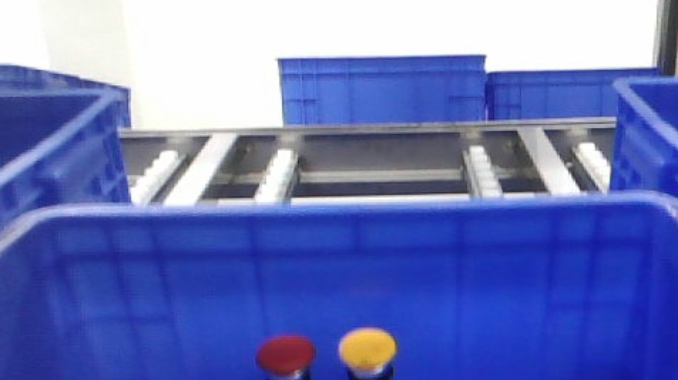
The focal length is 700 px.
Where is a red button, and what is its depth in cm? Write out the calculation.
Pixel: (284, 355)
Edge pixels: (257, 355), (315, 355)
Apparent size = 315 − 257 = 58 px
Real size ≈ 3.8 cm
Depth = focal length × real size ÷ apparent size = 700 × 3.8 ÷ 58 = 45.9 cm
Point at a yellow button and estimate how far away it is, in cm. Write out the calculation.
Pixel: (366, 347)
Edge pixels: (339, 349), (396, 349)
Apparent size = 396 − 339 = 57 px
Real size ≈ 3.8 cm
Depth = focal length × real size ÷ apparent size = 700 × 3.8 ÷ 57 = 46.7 cm
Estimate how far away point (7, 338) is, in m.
0.416
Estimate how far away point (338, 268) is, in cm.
48.6
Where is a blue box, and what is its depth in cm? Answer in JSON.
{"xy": [43, 148], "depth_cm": 58.4}
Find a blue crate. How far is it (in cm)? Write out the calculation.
Pixel: (423, 87)
Edge pixels: (283, 91), (484, 88)
Apparent size = √((484 − 283)² + (91 − 88)²) = 201 px
Real size ≈ 41.6 cm
Depth = focal length × real size ÷ apparent size = 700 × 41.6 ÷ 201 = 144.9 cm
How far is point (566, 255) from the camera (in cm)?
48.9
